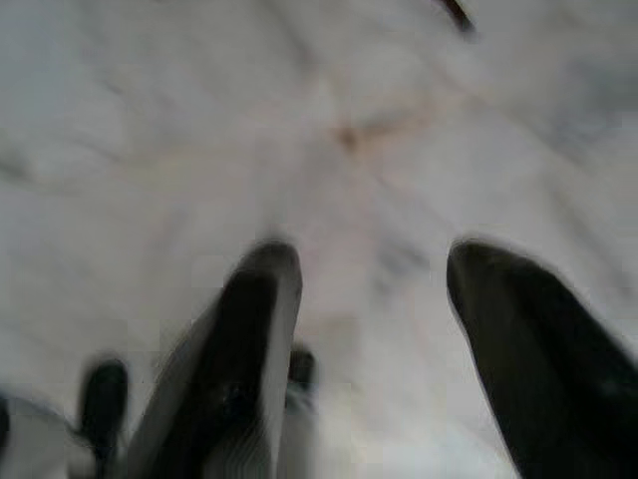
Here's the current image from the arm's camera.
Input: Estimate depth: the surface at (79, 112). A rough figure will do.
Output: The depth is 80 centimetres.
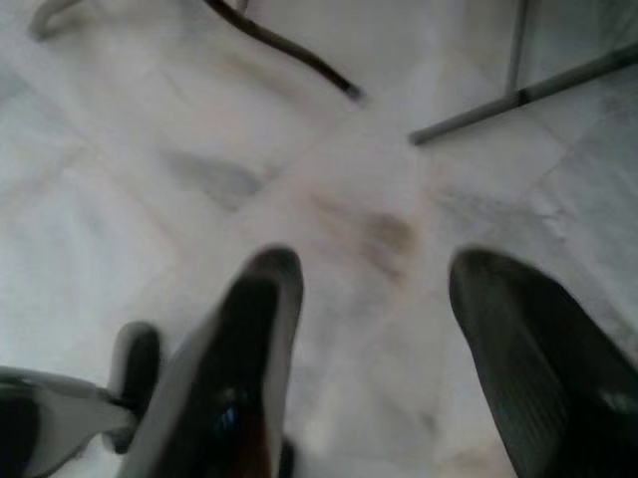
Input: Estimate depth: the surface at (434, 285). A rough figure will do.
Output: The depth is 66 centimetres.
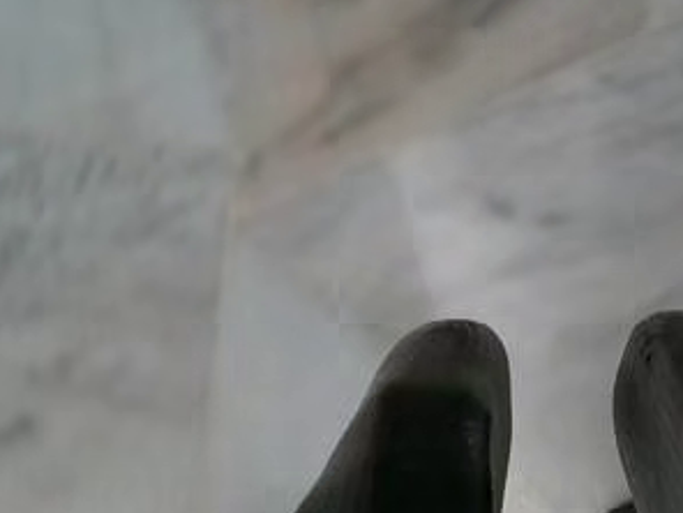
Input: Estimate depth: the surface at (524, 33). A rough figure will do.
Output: The depth is 68 centimetres.
